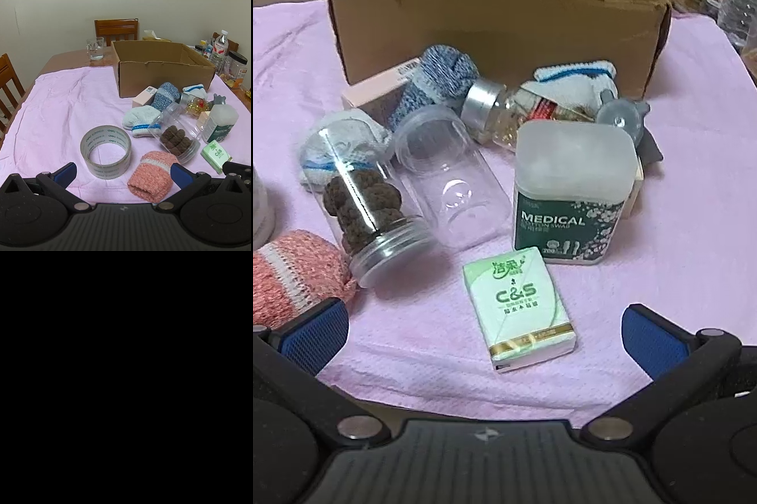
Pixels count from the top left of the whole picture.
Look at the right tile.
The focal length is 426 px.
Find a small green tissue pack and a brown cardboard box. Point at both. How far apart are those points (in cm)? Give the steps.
Small green tissue pack: pixel (521, 308), depth ≈ 22.4 cm
Brown cardboard box: pixel (494, 34), depth ≈ 33.8 cm
Gap in the image plane ≈ 20.0 cm
Depth gap = 33.8 − 22.4 = 11.4 cm
Distance = √(gap in the image plane² + depth gap²) = √(20.0² + 11.4²) = 23.0 cm
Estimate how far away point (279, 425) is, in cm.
5.2
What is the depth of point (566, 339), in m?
0.213
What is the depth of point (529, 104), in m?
0.294
